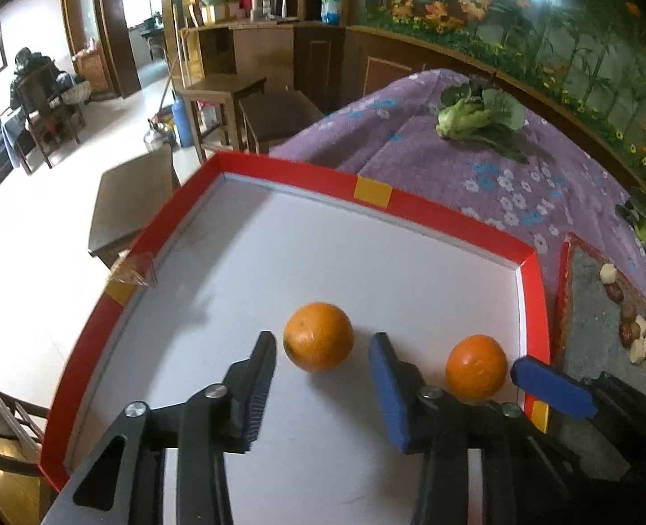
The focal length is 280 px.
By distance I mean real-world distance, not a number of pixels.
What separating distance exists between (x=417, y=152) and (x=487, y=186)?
0.09 metres

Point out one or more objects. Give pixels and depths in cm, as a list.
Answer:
- leafy green vegetable (478, 116): 29.5 cm
- shallow red-rimmed tray (433, 215): 18.3 cm
- purple flowered cloth (496, 179): 27.2 cm

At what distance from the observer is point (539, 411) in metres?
0.10

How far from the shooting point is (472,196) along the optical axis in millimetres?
248

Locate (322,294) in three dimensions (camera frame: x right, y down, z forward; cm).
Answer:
(0.0, 1.8, 16.0)

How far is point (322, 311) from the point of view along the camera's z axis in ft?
0.41

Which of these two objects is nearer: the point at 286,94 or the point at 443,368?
the point at 443,368

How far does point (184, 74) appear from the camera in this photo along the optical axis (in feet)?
4.70

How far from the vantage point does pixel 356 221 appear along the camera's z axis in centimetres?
19.5

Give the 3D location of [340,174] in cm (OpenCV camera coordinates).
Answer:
(1.2, -6.0, 18.4)

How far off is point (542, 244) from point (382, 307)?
8.30 inches

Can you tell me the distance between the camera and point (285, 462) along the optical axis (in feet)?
0.35

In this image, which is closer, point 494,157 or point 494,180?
point 494,180

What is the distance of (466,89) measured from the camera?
303 mm

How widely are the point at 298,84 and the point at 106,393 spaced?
5.001 feet

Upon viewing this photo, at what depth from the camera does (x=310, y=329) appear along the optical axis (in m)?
0.12

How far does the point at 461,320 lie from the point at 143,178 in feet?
2.69

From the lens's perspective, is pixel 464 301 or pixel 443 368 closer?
pixel 443 368
